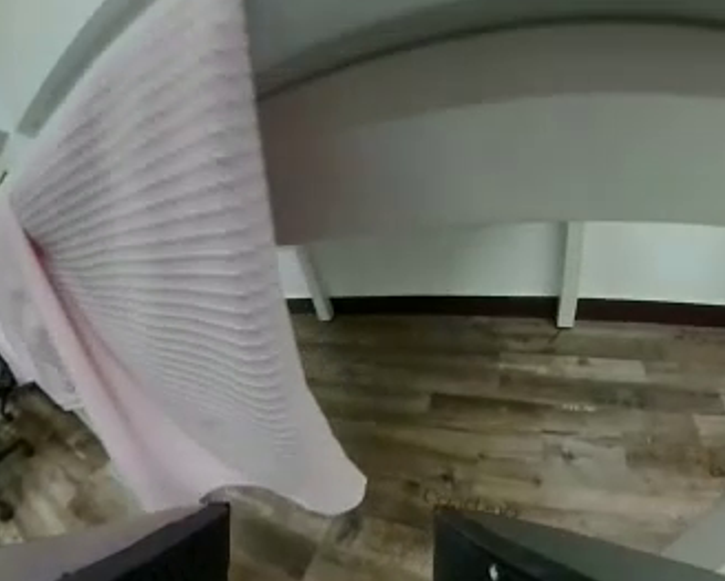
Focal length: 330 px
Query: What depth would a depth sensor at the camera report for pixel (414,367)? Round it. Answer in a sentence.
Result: The depth of pixel (414,367) is 41in.
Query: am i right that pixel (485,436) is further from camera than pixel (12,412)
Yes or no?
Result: no
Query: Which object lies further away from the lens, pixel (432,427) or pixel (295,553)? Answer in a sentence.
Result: For pixel (432,427) versus pixel (295,553), the deeper object is pixel (432,427).
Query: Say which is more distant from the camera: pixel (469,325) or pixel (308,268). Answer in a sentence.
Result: Ranking pixel (469,325) and pixel (308,268) by depth, the farther comes out as pixel (308,268).
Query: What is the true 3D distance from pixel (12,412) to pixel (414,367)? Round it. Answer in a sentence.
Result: Going straight from pixel (12,412) to pixel (414,367) covers 93in.
